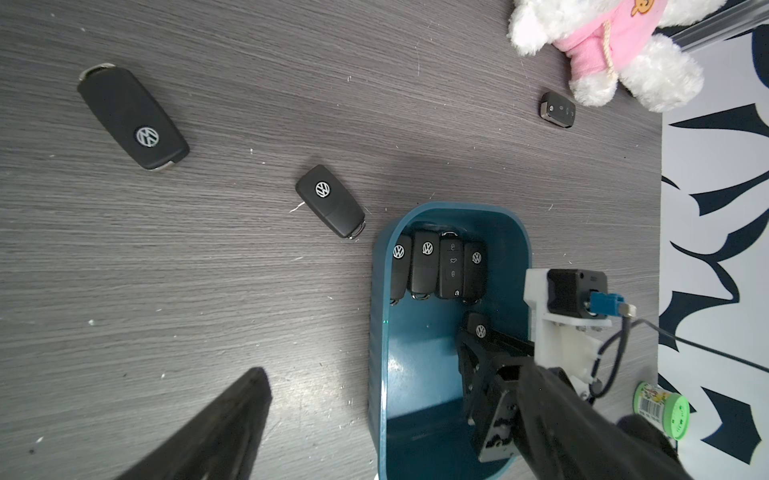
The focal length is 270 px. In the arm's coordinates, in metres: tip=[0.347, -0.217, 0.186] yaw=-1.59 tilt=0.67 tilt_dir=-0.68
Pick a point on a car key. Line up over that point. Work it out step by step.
Car key: pixel (118, 99)
Going straight down, the gripper lands at: (309, 297)
Offset right in the image ≈ -0.131 m
Offset up in the image ≈ 0.139 m
Image right, in the arm's axes = (cos(yaw), sin(yaw)) = (cos(-1.59), sin(-1.59)) = (-0.019, -1.000)
Image up, in the arm's axes = (-sin(yaw), cos(yaw)) = (1.000, -0.019)
Move = offset right × image right + offset up × image up = -0.131 × (-0.019, -1.000) + 0.139 × (1.000, -0.019) = (0.141, 0.128) m
Target = tip + move = (0.347, -0.217) + (0.141, 0.128) = (0.488, -0.089) m
Length of the move = √(0.141² + 0.128²) = 0.190 m
Lined up to begin with (within 0.02 m)? 0.190 ≥ 0.02, so no
